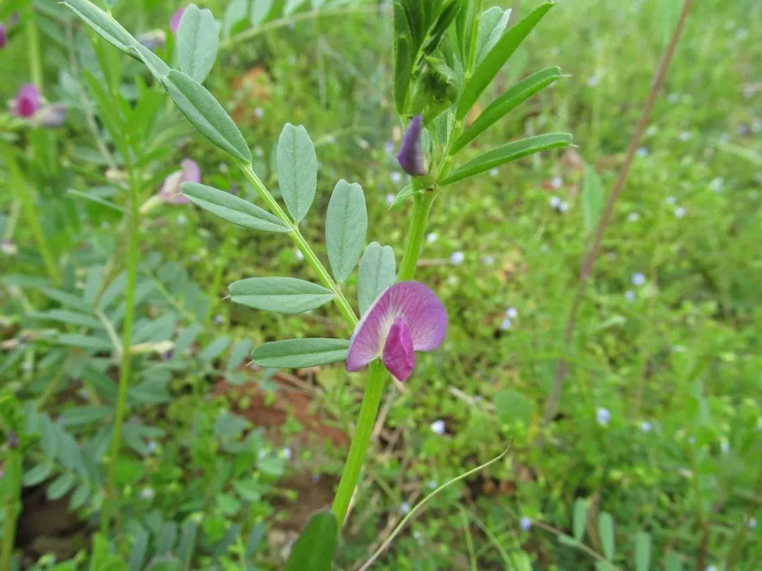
distance from camera to the purple flower bud at [412, 150]: 15.2 cm
further back: the green leaflet at [508, 155] or the green stem at [125, 353]: The green stem
greater camera distance (the point at [344, 236], the point at [297, 452]): The point at [297, 452]
the point at [402, 395] depth value: 37.3 cm
